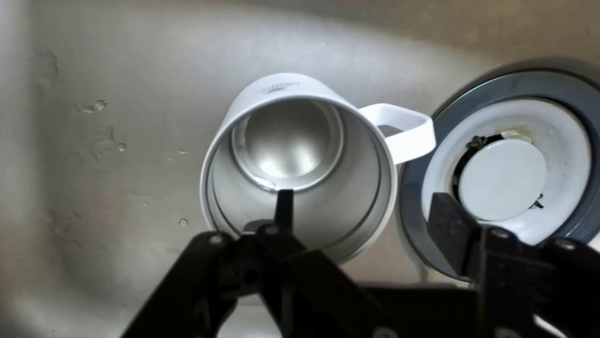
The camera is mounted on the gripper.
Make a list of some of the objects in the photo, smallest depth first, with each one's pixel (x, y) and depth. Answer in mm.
1. white metal mug: [339, 159]; 237 mm
2. sink drain strainer: [517, 150]; 282 mm

